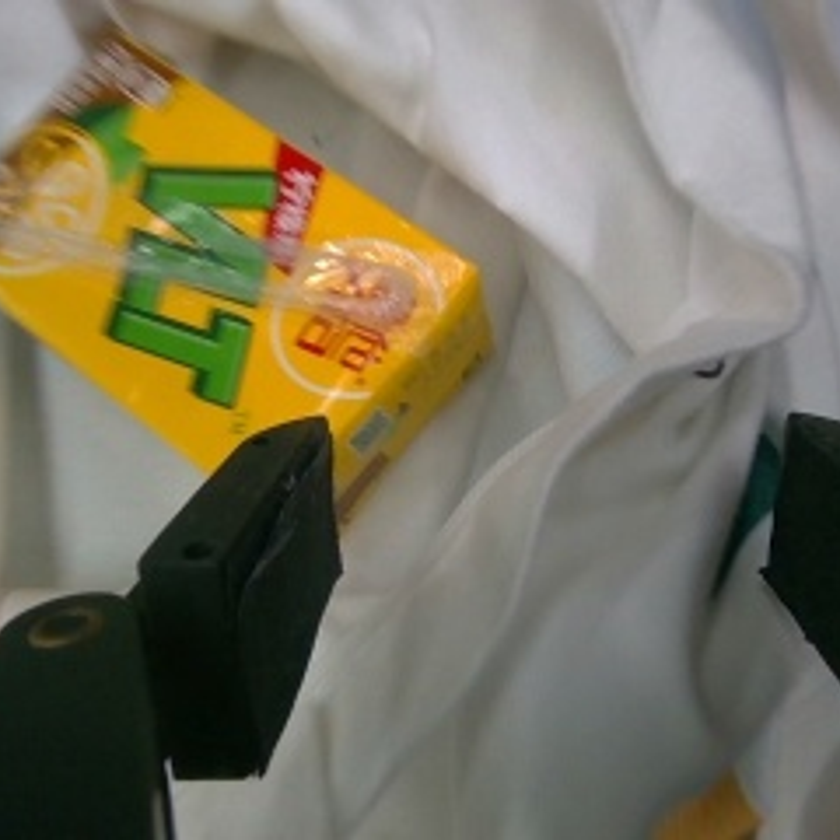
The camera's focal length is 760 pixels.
will need to grip the yellow carton seen at 152,183, how wide is it
Options: 0.06m | 0.11m
Answer: 0.06m
Looking at this picture, how long is the yellow carton seen at 152,183?
Options: 0.05m | 0.11m
Answer: 0.11m
